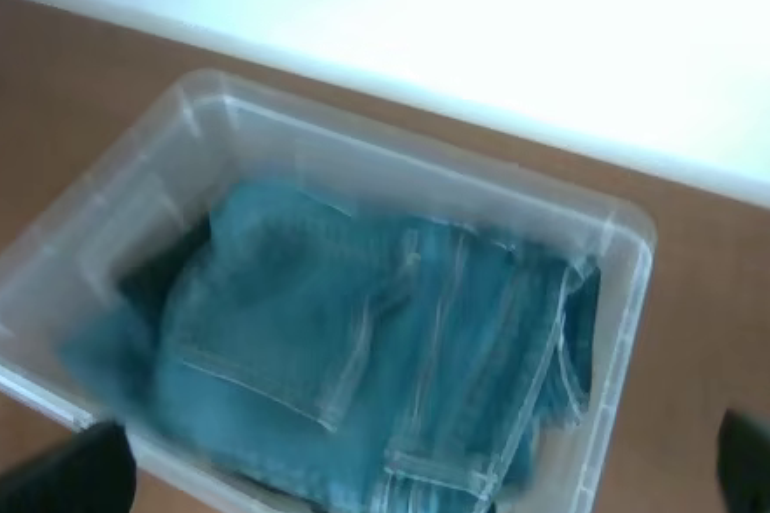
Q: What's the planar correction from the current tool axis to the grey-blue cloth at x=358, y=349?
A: left by 2.9 cm, down by 13.8 cm
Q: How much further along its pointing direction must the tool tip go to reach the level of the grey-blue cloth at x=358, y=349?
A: about 22.5 cm
